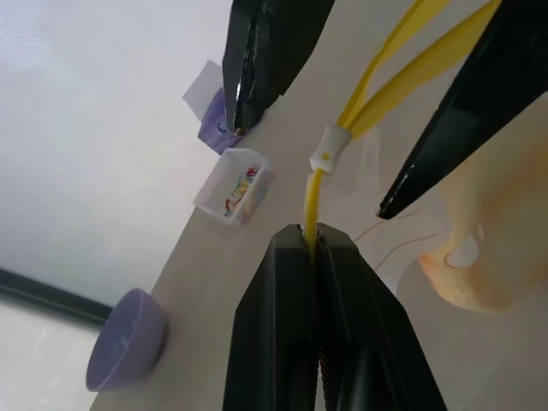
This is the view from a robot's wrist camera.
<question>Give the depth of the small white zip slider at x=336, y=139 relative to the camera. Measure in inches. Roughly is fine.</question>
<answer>3</answer>
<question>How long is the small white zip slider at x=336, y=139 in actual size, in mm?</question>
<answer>11</answer>
